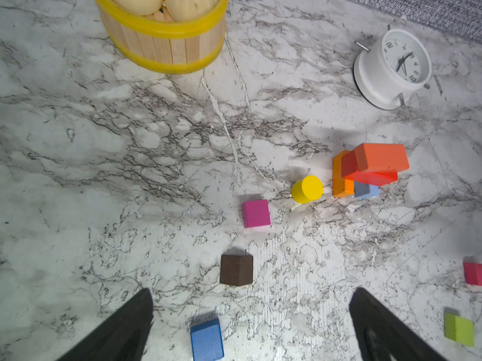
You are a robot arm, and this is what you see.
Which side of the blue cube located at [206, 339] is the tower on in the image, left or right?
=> right
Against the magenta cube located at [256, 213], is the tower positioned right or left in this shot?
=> right
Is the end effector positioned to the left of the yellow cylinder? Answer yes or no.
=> yes
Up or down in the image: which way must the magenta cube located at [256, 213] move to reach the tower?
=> up
